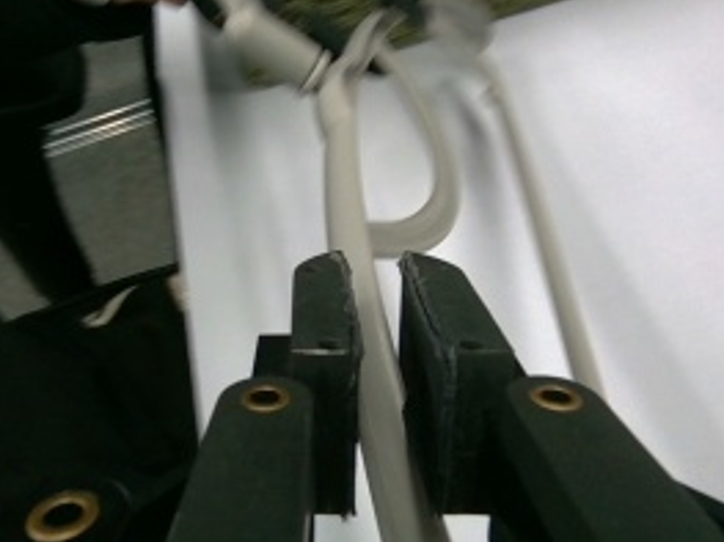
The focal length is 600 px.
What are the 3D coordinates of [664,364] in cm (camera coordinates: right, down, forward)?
(12.6, 3.9, 25.8)

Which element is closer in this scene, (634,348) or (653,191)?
(634,348)

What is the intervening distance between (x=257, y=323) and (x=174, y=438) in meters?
0.134

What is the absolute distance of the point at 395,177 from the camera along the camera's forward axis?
33.4 centimetres

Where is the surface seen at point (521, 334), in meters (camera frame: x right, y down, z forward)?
(0.071, 0.028, 0.274)

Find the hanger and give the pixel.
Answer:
(345,144)

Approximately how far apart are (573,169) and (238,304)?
0.188 m

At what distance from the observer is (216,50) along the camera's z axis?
421mm

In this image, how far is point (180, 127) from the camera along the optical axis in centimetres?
38.5

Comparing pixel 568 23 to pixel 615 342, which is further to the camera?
pixel 568 23

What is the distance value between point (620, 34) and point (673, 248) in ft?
0.511

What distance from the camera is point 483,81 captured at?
0.363m

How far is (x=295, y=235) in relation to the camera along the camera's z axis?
32.2cm

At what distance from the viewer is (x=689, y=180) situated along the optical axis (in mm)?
306

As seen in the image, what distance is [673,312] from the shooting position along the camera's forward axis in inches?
10.63

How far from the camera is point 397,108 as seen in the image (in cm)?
36.3

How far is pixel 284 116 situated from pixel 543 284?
190mm

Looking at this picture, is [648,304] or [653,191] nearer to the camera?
[648,304]
